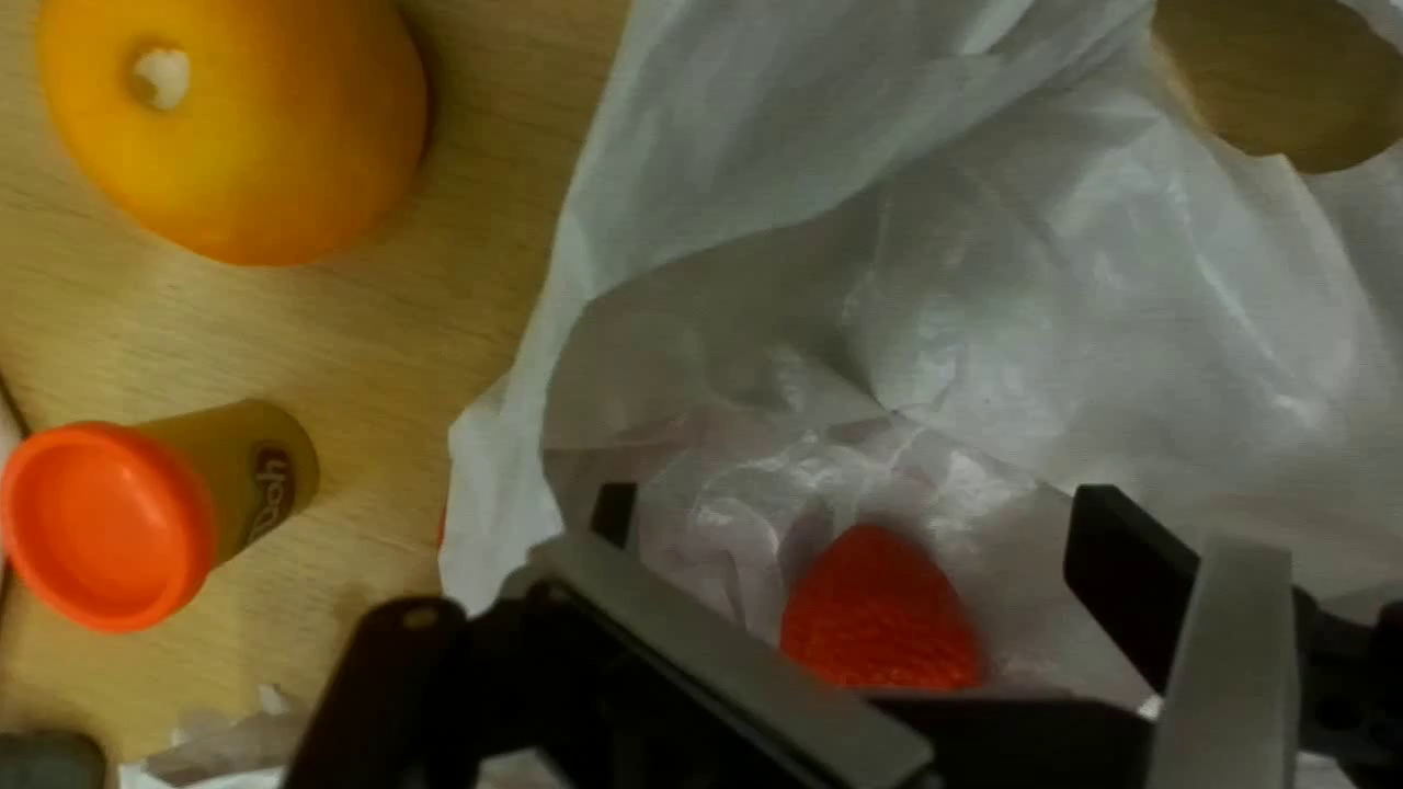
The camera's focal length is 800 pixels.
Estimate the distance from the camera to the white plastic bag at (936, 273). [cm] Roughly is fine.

That's 18 centimeters.

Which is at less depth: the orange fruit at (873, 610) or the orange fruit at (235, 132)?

That's the orange fruit at (235, 132).

